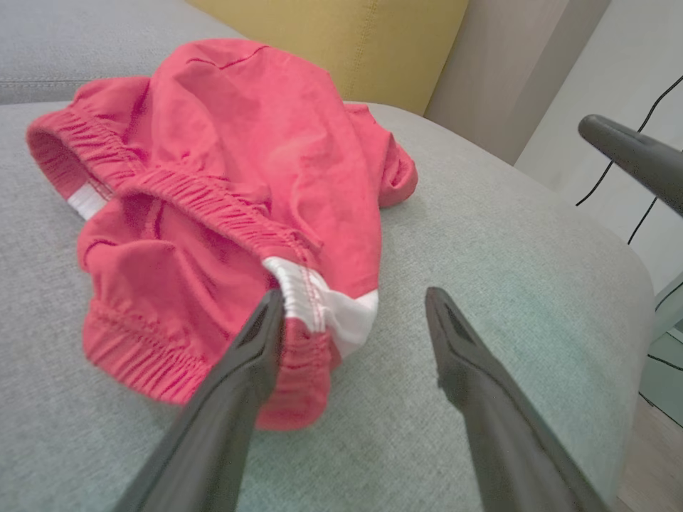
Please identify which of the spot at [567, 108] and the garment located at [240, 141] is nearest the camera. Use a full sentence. Looking at the spot at [567, 108] and the garment located at [240, 141], what sits nearer the lens is the garment located at [240, 141].
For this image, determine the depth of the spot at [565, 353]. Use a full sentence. The spot at [565, 353] appears at a camera distance of 22.0 centimeters.
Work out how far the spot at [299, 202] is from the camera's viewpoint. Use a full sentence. As far as I can tell, the spot at [299, 202] is 16.8 centimeters from the camera.
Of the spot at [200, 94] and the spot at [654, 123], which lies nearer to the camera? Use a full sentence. Of the spot at [200, 94] and the spot at [654, 123], the shallower in depth is the spot at [200, 94].
